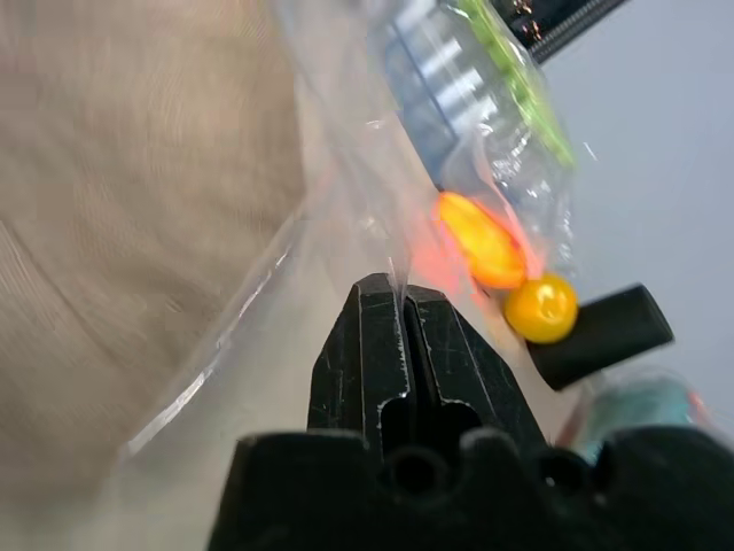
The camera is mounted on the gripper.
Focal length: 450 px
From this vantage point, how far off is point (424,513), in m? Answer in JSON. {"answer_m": 0.051}
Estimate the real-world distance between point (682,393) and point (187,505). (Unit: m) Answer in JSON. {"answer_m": 0.405}
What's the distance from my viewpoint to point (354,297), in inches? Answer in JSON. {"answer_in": 3.4}
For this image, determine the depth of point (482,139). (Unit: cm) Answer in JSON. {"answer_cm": 42.3}
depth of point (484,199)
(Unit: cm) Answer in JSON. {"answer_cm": 40.9}
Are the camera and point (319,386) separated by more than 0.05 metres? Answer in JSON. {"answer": true}
